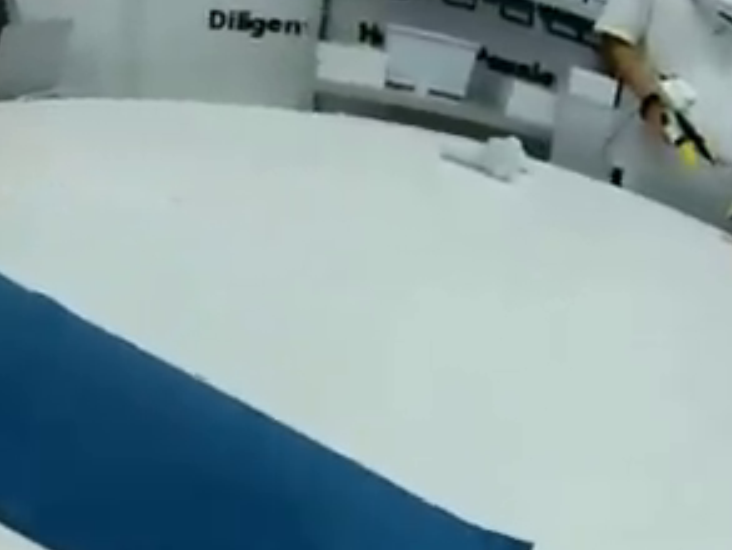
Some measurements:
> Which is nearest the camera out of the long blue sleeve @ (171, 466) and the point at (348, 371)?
the long blue sleeve @ (171, 466)
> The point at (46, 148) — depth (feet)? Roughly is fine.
roughly 2 feet
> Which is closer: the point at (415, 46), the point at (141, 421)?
the point at (141, 421)
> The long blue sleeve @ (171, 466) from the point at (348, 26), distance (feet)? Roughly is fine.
roughly 8 feet
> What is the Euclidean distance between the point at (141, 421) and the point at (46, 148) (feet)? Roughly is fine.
roughly 2 feet
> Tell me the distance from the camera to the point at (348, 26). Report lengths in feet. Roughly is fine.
roughly 8 feet
